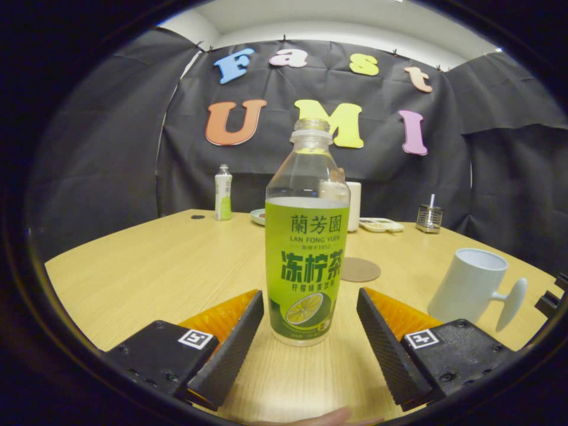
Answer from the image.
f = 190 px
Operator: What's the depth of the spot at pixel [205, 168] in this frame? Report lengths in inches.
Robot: about 33.5 inches
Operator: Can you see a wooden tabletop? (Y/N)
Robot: Y
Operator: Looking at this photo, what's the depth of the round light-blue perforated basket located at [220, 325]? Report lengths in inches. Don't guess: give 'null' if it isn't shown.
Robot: null
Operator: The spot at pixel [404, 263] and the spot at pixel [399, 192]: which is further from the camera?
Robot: the spot at pixel [399, 192]
